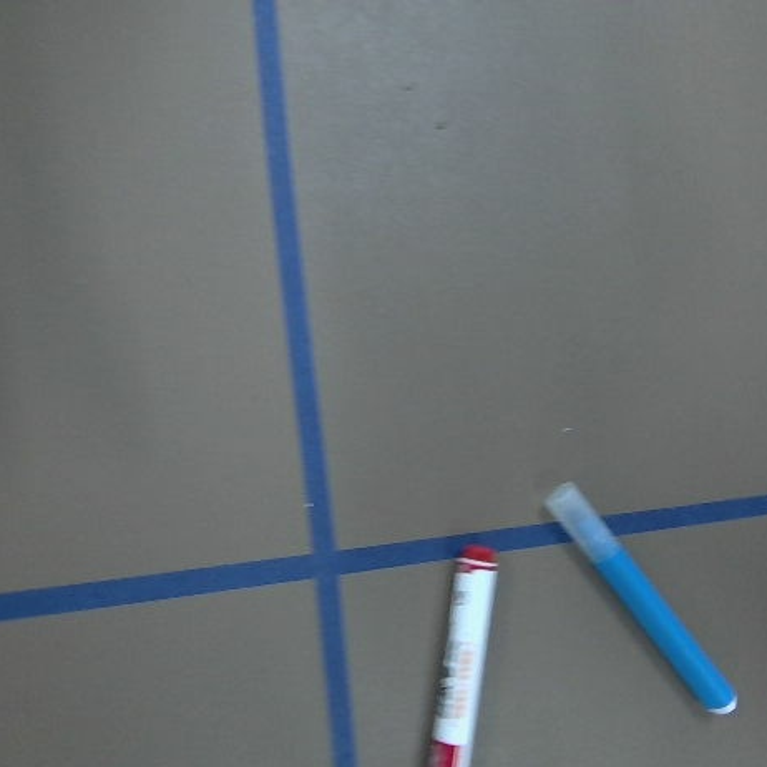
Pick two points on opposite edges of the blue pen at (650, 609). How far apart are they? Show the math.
Physical size ≈ 13.4 cm
Opposite edges: (556, 490), (730, 711)
Size in the image = √((730 − 556)² + (711 − 490)²) = 281 px
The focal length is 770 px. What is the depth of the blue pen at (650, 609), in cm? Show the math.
Distance from the camera = focal length × physical size ÷ size in the image = 770 × 13.4 ÷ 281 = 36.7 cm
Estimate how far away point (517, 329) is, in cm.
35.2
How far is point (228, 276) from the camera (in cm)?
31.5
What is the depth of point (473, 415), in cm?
34.3
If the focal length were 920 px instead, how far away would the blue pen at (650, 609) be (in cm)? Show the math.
Distance from the camera = focal length × physical size ÷ size in the image = 920 × 13.4 ÷ 281 = 43.9 cm
